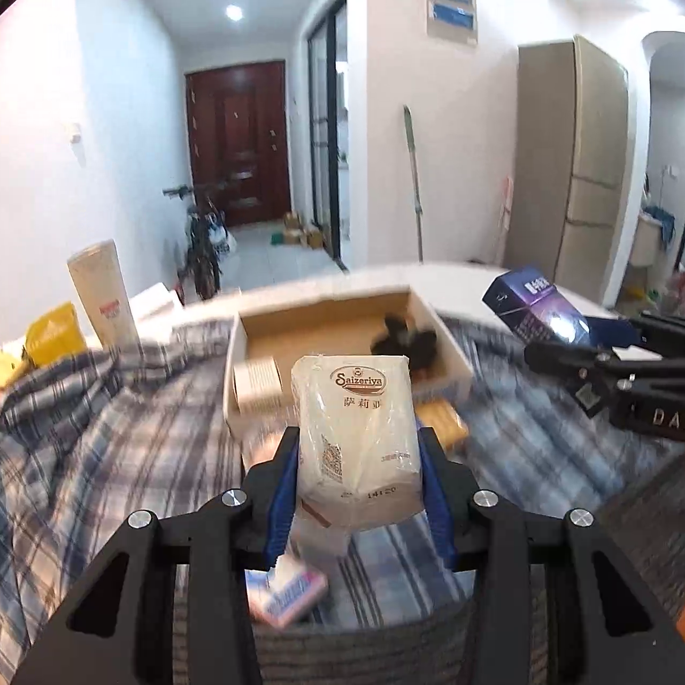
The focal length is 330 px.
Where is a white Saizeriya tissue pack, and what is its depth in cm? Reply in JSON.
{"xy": [361, 469], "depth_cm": 10.2}
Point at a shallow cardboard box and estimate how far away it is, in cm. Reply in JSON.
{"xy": [334, 326], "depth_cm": 44.3}
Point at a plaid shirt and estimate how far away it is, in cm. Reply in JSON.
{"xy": [99, 437], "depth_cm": 26.3}
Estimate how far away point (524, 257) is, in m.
1.755
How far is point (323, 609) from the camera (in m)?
0.170
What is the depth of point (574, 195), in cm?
126.7
